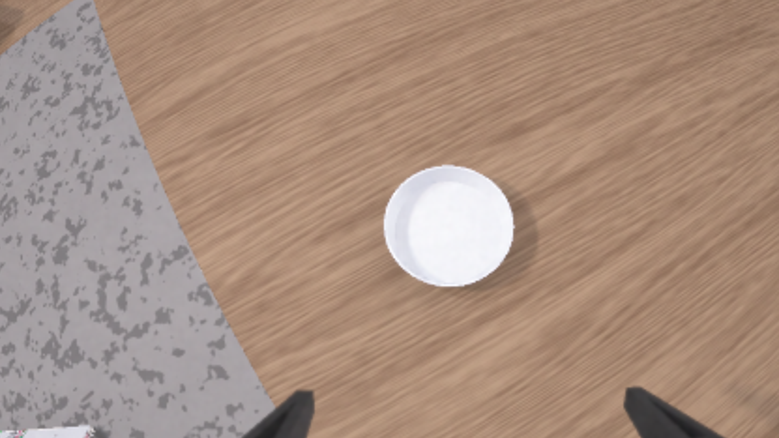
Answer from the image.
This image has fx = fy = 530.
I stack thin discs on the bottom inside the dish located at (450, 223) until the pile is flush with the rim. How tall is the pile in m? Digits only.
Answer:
0.009
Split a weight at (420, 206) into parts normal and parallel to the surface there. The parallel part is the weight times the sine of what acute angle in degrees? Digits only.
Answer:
0
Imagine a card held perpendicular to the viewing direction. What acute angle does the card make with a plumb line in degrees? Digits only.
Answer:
67
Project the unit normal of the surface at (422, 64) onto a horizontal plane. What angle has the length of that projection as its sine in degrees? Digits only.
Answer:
0
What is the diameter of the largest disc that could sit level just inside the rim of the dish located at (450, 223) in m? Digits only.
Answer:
0.058
